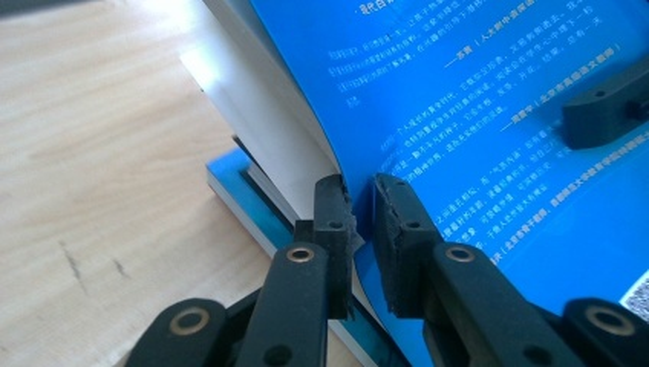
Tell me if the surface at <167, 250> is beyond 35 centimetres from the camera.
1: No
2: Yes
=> 1
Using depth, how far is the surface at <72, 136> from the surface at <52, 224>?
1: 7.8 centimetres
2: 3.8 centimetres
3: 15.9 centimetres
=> 1
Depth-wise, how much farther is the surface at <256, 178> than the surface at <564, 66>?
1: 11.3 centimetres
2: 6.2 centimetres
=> 2
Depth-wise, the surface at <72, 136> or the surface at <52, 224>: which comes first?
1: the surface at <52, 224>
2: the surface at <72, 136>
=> 1
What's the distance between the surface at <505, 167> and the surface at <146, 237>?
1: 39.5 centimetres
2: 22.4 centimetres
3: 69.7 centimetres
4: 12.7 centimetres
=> 2
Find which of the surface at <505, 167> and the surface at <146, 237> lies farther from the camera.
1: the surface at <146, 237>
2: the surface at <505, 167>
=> 1
